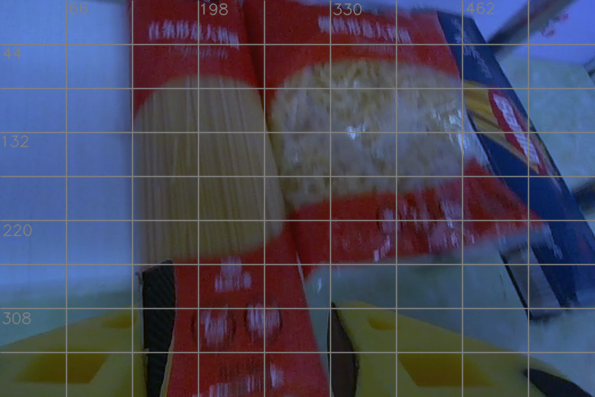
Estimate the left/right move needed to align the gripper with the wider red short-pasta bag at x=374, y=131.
0.082m to the right
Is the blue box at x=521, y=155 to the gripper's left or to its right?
right
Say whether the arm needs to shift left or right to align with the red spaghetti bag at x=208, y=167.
left
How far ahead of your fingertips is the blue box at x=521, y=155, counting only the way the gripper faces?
0.230m
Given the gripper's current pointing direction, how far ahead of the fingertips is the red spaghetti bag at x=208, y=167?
0.146m
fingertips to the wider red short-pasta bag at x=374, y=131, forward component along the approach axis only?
0.208m
